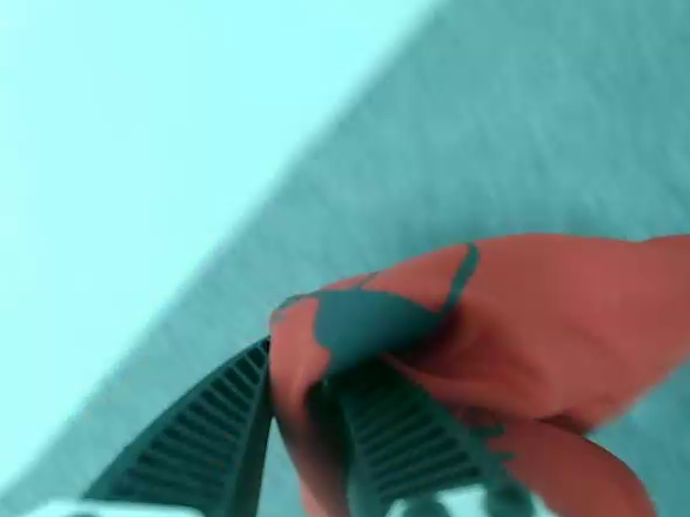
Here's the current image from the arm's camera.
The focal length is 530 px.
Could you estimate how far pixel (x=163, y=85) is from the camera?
about 41.9 centimetres
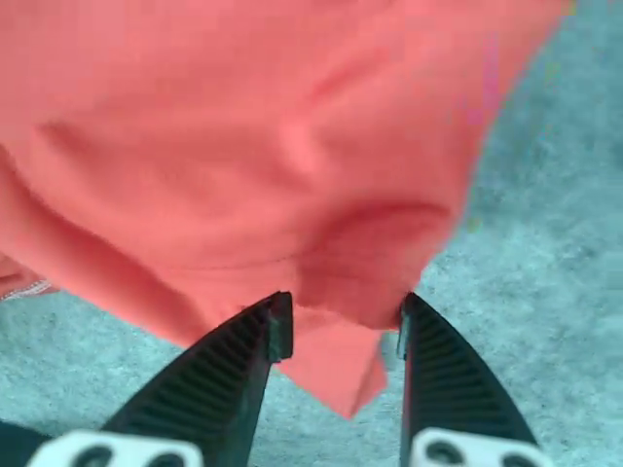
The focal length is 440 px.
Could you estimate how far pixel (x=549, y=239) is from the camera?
about 15.3 centimetres
